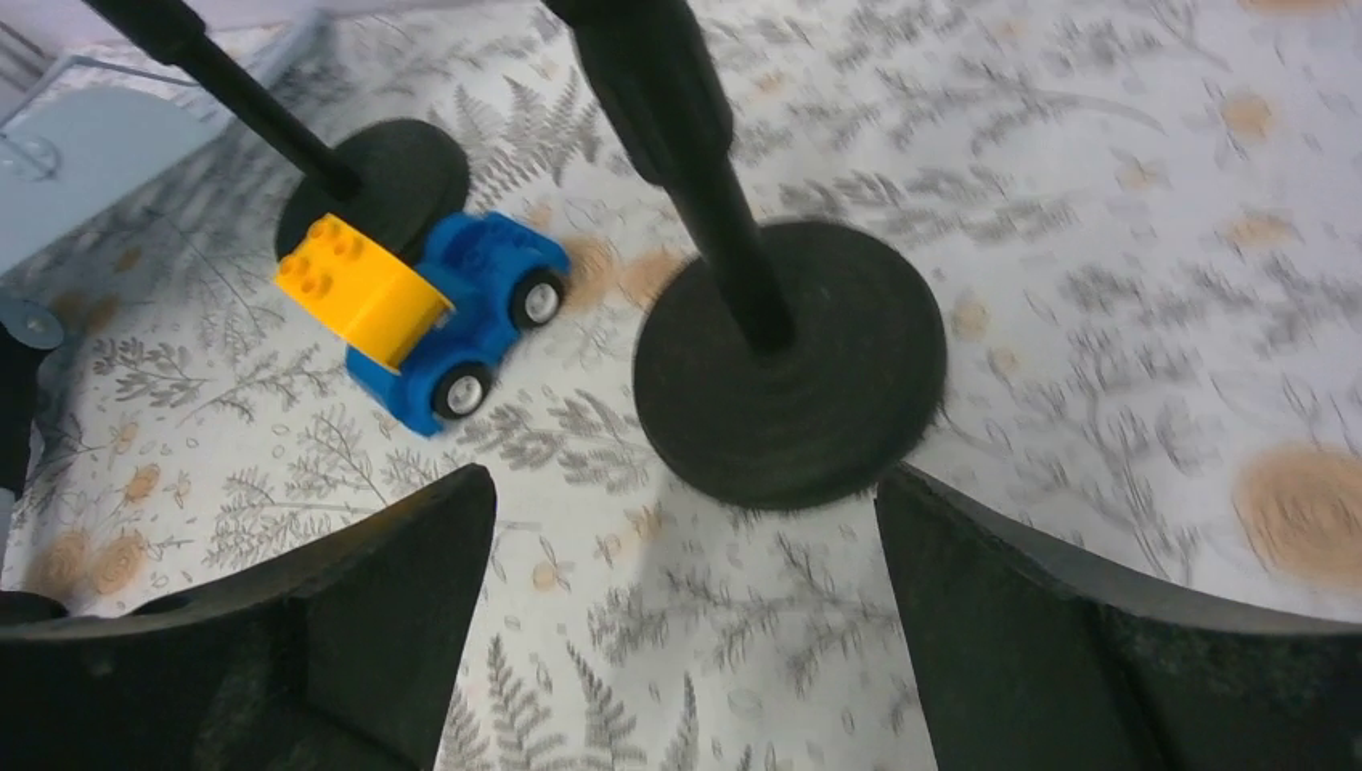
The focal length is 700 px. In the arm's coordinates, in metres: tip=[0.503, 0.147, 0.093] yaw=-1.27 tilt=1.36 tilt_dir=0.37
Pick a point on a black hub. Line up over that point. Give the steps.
Black hub: at (778, 429)
Where the gripper would land: (772, 566)
Error right in the picture ≈ 0.008 m
Error up in the picture ≈ 0.040 m
Picture right, in the arm's axes = (cos(yaw), sin(yaw)) = (cos(-1.27), sin(-1.27)) = (0.296, -0.955)
Picture up, in the arm's axes = (-sin(yaw), cos(yaw)) = (0.955, 0.296)
Move = error right * picture right + error up * picture up = 0.008 * (0.296, -0.955) + 0.040 * (0.955, 0.296) = (0.041, 0.004) m
New position = tip + move = (0.503, 0.147) + (0.041, 0.004) = (0.544, 0.151) m
Length of the move = sqrt(0.041^2 + 0.004^2) = 0.041 m
Already lined up (within 0.02 m)? 0.041 >= 0.02, so no
